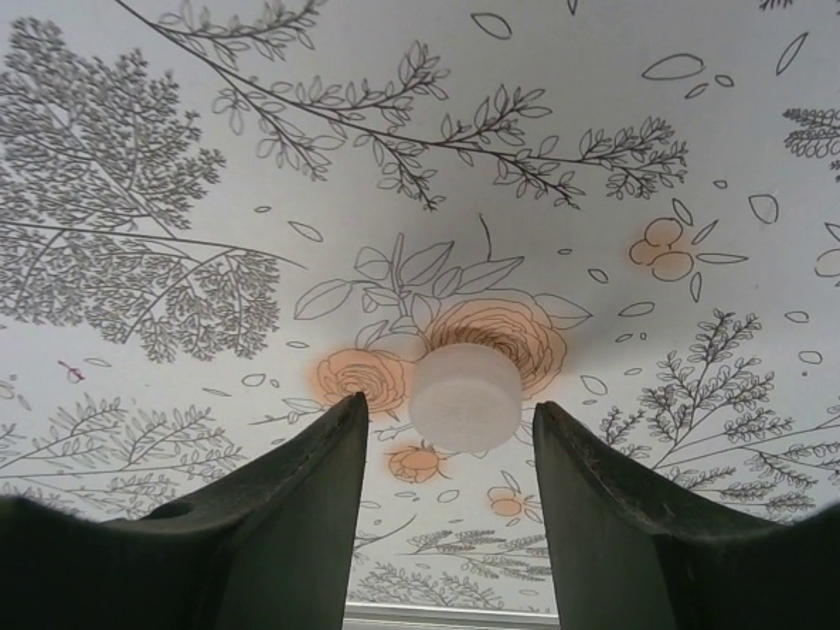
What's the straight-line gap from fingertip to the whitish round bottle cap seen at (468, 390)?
around 15 mm

